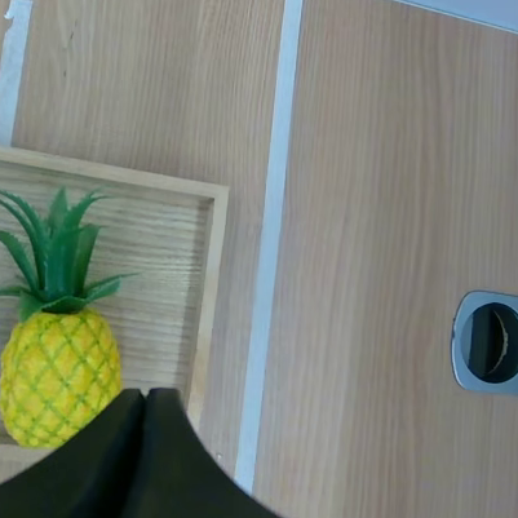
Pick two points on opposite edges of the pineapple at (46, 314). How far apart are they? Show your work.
True size ~ 11.1 cm
Endpoints: (44, 446), (49, 208)
Size in the image = sqrt((49 - 44)**2 + (446 - 208)**2) = 238 px
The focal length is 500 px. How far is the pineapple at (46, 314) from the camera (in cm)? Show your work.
Distance from the camera = focal length * true size / size in the image = 500 * 11.1 / 238 = 23.3 cm
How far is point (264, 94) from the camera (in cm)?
31.4
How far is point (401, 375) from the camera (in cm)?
32.8
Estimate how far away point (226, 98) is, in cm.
30.9
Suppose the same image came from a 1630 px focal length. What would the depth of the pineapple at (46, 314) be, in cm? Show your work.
Distance from the camera = focal length * true size / size in the image = 1630 * 11.1 / 238 = 76.0 cm
